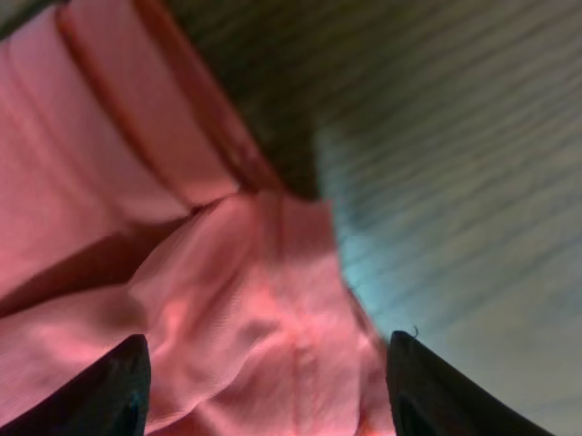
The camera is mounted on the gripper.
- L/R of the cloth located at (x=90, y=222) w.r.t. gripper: left
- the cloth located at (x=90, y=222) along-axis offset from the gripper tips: 0.012 meters
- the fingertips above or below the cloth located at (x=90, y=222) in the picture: below
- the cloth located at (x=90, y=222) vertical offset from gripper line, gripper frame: up 0.032 meters
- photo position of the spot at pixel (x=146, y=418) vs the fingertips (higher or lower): lower
